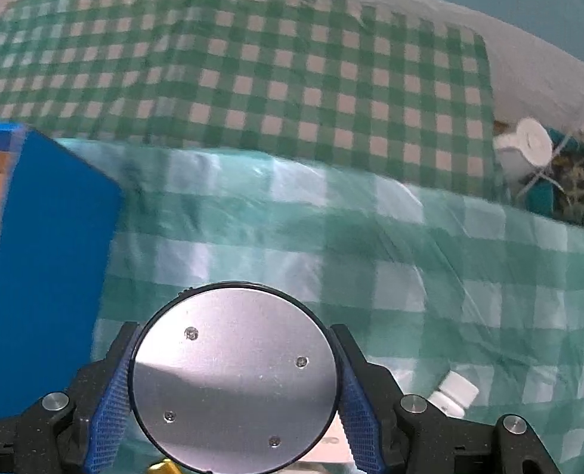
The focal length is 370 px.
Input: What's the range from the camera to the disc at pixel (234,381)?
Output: 0.097 m
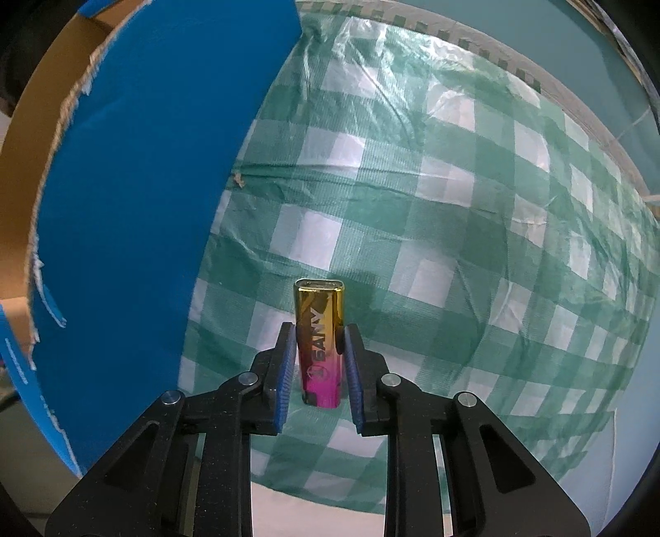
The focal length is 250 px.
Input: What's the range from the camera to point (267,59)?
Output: 0.117 m
